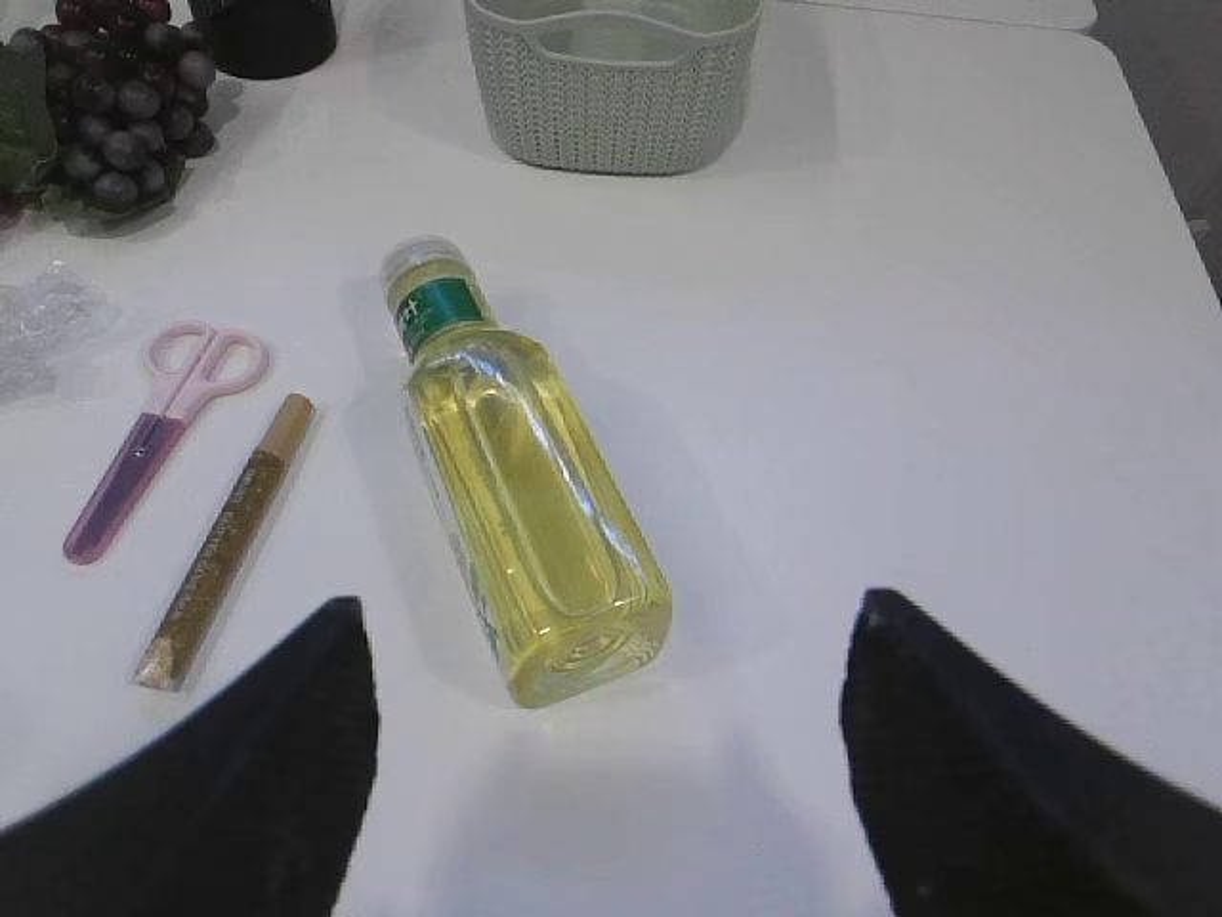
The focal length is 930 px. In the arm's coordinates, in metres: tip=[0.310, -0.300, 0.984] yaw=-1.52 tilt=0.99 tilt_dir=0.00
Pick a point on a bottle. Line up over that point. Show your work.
Bottle: at (569, 593)
Going straight down, the gripper lands at: (544, 857)
Gap right in the picture ~ 0.005 m
Gap up in the picture ~ 0.072 m
Picture right, in the arm's axes = (cos(yaw), sin(yaw)) = (cos(-1.52), sin(-1.52)) = (0.051, -0.999)
Picture up, in the arm's axes = (-sin(yaw), cos(yaw)) = (0.999, 0.051)
Move = gap right * picture right + gap up * picture up = 0.005 * (0.051, -0.999) + 0.072 * (0.999, 0.051) = (0.072, -0.001) m
New position = tip + move = (0.310, -0.300) + (0.072, -0.001) = (0.382, -0.301) m
Length of the move = sqrt(0.072**2 + (-0.001)**2) = 0.072 m
Lined up before the move (within 0.02 m)? 0.072 >= 0.02, so no
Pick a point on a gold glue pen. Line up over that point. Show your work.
Gold glue pen: at (167, 660)
Going straight down, the gripper lands at: (544, 857)
Gap right in the picture ~ -0.132 m
Gap up in the picture ~ 0.064 m
Picture right, in the arm's axes = (cos(yaw), sin(yaw)) = (cos(-1.52), sin(-1.52)) = (0.051, -0.999)
Picture up, in the arm's axes = (-sin(yaw), cos(yaw)) = (0.999, 0.051)
Move = gap right * picture right + gap up * picture up = -0.132 * (0.051, -0.999) + 0.064 * (0.999, 0.051) = (0.057, 0.135) m
New position = tip + move = (0.310, -0.300) + (0.057, 0.135) = (0.367, -0.165) m
Length of the move = sqrt(0.057**2 + 0.135**2) = 0.147 m
Lined up before the move (within 0.02 m)? 0.147 >= 0.02, so no
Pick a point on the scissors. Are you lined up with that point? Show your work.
Scissors: at (184, 386)
Going straight down, the gripper lands at: (544, 857)
Gap right in the picture ~ -0.158 m
Gap up in the picture ~ 0.188 m
Picture right, in the arm's axes = (cos(yaw), sin(yaw)) = (cos(-1.52), sin(-1.52)) = (0.051, -0.999)
Picture up, in the arm's axes = (-sin(yaw), cos(yaw)) = (0.999, 0.051)
Move = gap right * picture right + gap up * picture up = -0.158 * (0.051, -0.999) + 0.188 * (0.999, 0.051) = (0.180, 0.167) m
New position = tip + move = (0.310, -0.300) + (0.180, 0.167) = (0.490, -0.133) m
Length of the move = sqrt(0.180**2 + 0.167**2) = 0.246 m
Lined up (within 0.02 m)? 0.246 >= 0.02, so no
